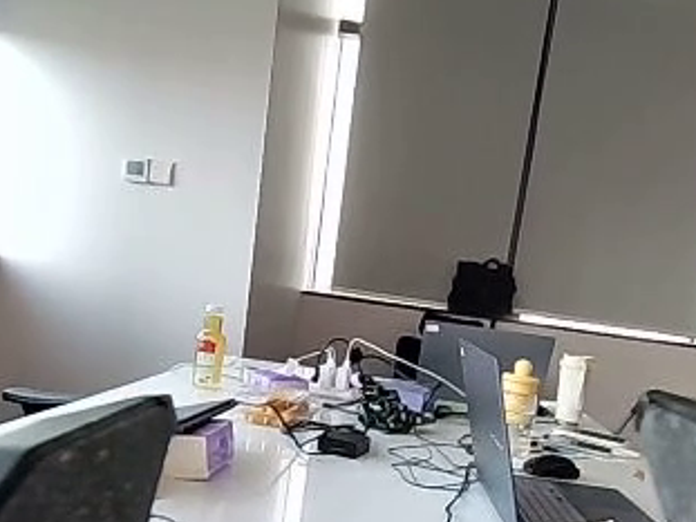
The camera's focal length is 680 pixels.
Range to the spot at pixel x=124, y=426, in centimetres?
Answer: It's roughly 8.9 cm from the lens.
checking depth order, the spot at pixel x=558, y=496 or the spot at pixel x=146, y=415 nearer the camera?
Answer: That's the spot at pixel x=146, y=415.
how far away is the spot at pixel x=439, y=491 from the camera in this shot
Measure in centimetres.
Answer: 96.2 cm or so.
Please report the distance between the lens and the spot at pixel x=600, y=478. Measure in centimetres.
Answer: Roughly 111.4 cm.
Which has more distance from the camera: the spot at pixel x=301, y=520 or the spot at pixel x=553, y=431?
Answer: Looks like the spot at pixel x=553, y=431.
Give an estimate of the distance between the spot at pixel x=124, y=426 and the spot at pixel x=600, y=478. Measure in centimetres.
Answer: Best guess: 118.4 cm.
Measure the spot at pixel x=439, y=491 to the spot at pixel x=301, y=520, straight line. Measure in centimetres.
Answer: It comes to 25.8 cm.
